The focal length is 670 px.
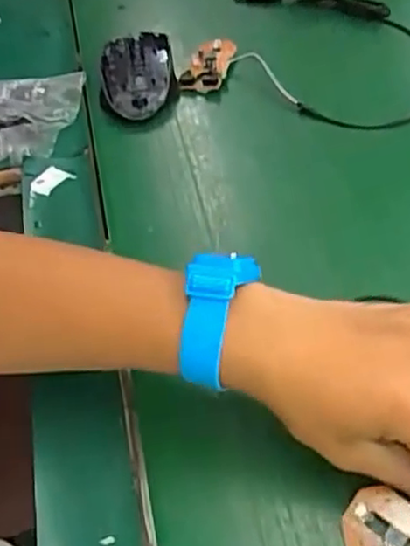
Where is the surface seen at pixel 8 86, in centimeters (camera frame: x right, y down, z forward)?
(-16.6, -16.0, 56.7)

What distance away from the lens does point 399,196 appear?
561mm

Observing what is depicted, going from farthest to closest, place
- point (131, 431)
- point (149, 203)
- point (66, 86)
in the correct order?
point (66, 86), point (149, 203), point (131, 431)

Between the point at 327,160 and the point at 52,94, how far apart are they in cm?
23.5

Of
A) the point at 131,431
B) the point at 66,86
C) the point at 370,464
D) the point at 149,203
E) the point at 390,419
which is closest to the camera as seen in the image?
the point at 390,419

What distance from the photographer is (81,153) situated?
519 millimetres

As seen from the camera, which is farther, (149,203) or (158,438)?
(149,203)

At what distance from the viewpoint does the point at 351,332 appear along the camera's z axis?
0.308m

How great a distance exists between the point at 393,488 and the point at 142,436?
0.143 meters

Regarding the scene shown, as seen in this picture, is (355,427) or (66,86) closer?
(355,427)

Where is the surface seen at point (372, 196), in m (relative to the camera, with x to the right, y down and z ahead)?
(0.146, -0.067, 0.566)

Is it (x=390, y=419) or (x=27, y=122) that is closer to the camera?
(x=390, y=419)

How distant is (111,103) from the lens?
1.828ft

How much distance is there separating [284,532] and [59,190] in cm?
28.9

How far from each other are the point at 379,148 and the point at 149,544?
1.140ft

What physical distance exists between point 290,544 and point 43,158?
32.9 cm

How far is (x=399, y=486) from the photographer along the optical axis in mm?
336

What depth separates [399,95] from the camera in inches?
25.80

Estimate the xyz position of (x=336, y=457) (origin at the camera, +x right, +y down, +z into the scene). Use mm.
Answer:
(63, 87, 324)

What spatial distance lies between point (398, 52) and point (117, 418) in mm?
445

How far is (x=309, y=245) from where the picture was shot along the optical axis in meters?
0.605

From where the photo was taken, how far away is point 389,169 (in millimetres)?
545

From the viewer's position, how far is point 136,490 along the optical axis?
1.206 ft
